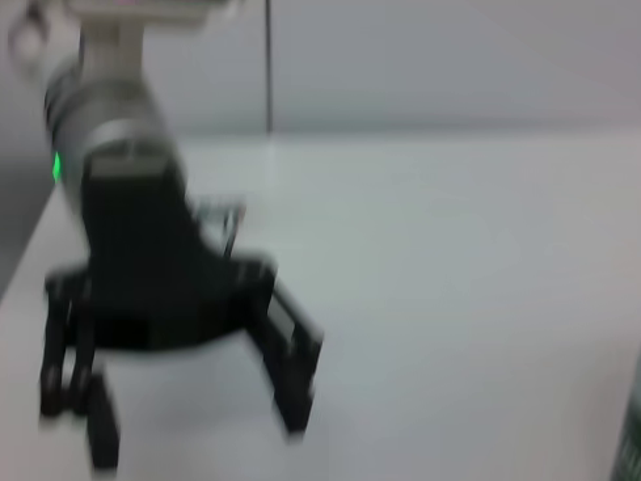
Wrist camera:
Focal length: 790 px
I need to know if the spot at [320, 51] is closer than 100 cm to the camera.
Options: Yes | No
Yes
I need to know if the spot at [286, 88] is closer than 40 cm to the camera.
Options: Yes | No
No
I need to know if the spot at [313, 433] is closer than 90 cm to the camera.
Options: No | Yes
Yes
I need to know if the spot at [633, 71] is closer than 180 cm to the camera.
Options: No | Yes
Yes
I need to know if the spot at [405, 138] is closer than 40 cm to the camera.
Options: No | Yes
No
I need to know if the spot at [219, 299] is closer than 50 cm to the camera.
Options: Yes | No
Yes
